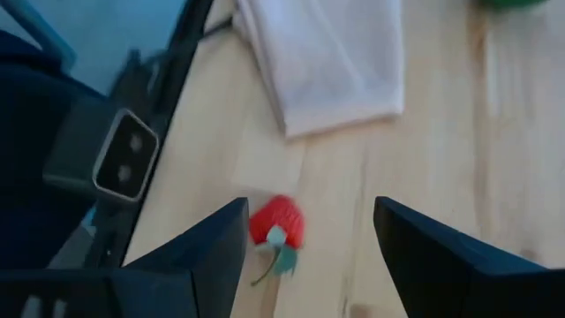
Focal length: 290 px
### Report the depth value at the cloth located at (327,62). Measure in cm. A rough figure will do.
That's 20cm.

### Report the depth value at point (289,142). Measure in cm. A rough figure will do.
That's 19cm.

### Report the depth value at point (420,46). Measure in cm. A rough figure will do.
That's 23cm.

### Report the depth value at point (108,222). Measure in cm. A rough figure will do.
That's 16cm.

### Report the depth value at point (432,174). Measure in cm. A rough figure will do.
That's 19cm.

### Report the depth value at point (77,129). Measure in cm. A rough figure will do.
That's 13cm.

